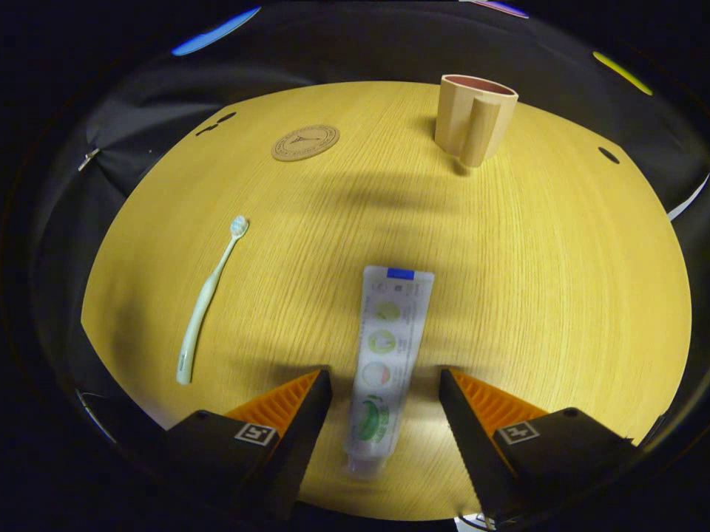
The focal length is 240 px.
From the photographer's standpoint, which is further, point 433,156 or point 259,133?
point 259,133

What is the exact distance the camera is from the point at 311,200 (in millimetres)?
217

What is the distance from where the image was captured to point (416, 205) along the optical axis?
196 millimetres

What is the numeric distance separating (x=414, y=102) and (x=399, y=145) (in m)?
0.173

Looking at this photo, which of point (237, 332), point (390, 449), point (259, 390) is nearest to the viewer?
point (390, 449)

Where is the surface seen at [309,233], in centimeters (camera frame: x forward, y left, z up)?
(20.0, 3.9, 3.1)

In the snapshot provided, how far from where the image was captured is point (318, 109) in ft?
1.062

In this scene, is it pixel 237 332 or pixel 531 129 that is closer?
pixel 237 332

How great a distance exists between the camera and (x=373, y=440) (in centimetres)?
11.5

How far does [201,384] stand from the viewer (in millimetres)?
154

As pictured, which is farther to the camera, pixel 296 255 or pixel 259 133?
pixel 259 133

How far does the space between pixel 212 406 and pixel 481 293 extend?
0.815ft

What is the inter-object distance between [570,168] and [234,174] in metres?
0.459

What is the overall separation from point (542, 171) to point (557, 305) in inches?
7.54

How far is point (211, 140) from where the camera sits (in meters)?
0.353

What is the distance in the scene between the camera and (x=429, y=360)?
0.140 m

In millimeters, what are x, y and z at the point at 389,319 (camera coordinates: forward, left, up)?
(154, -23, -41)

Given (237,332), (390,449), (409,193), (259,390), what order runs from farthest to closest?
(409,193), (237,332), (259,390), (390,449)

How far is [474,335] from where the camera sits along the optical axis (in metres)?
0.142

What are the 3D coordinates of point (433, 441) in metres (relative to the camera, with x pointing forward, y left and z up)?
(0.113, -0.048, -0.137)

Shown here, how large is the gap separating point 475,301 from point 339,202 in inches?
5.89

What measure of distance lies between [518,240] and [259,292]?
0.221m

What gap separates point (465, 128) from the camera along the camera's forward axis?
7.04 inches
